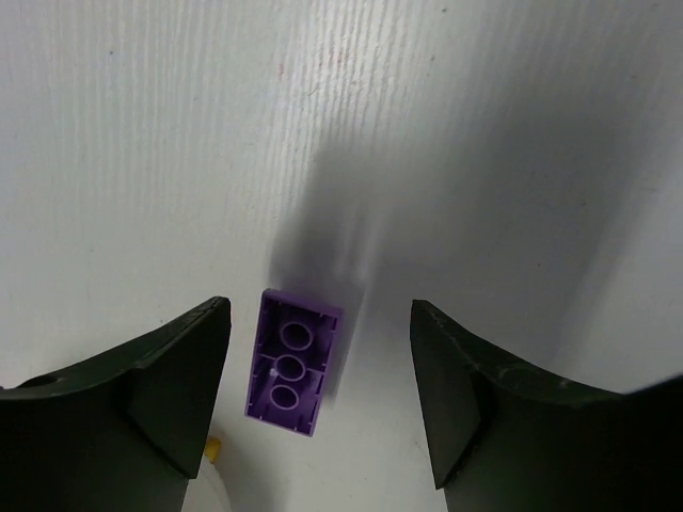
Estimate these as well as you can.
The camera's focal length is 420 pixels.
distance point (206, 331) and point (100, 45)
In cm, please. Tell me briefly. -> Straight-line distance, point (206, 331) to point (100, 45): 12 cm.
Please determine how far apart point (31, 104) and point (485, 17) are. In cm, please. Tell me briefly. -> distance from point (31, 104) to point (485, 17) is roughly 18 cm
What is the Euclidean distance between point (412, 410) and point (387, 131) (cm)? Tell me briefly. -> In the real scene, point (412, 410) and point (387, 131) are separated by 13 cm, point to point.
I want to know how far point (412, 410) is from the camera. In cm, please. Tell me briefly. -> Looking through the camera, point (412, 410) is about 19 cm away.
9 cm: is point (100, 45) farther than that from the camera? True or false? -> true
Which lies at the greater depth: point (449, 442) or point (485, 17)? Tell me briefly. -> Looking at point (449, 442) and point (485, 17), the one further back is point (485, 17).
Estimate the depth separation of point (387, 131) relative to point (206, 331). In cm, please. Tell me briefly. -> The difference in camera distance, point (387, 131) minus point (206, 331), is 3 cm.
